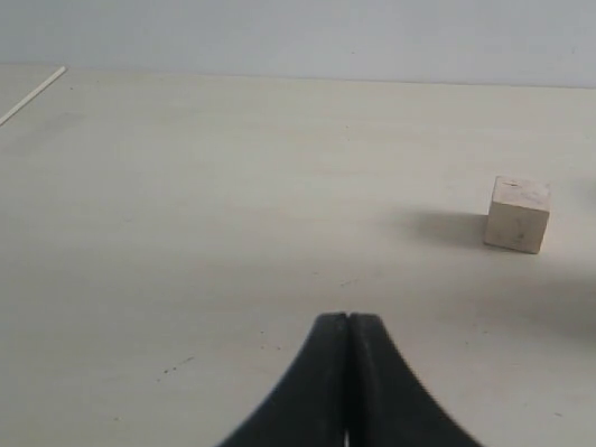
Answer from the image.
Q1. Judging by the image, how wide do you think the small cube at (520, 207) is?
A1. approx. 4.0 cm

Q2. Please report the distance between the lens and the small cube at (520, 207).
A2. approx. 39.2 cm

